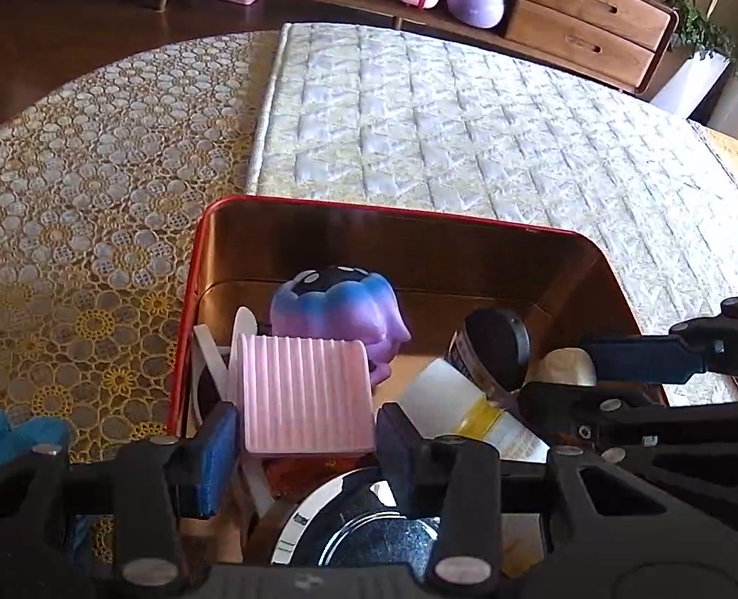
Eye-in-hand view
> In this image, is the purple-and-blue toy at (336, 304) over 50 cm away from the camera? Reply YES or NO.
NO
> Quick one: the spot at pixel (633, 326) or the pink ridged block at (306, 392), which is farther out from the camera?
the spot at pixel (633, 326)
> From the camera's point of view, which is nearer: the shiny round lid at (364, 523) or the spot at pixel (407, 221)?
the shiny round lid at (364, 523)
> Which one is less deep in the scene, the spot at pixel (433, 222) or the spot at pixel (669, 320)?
the spot at pixel (433, 222)
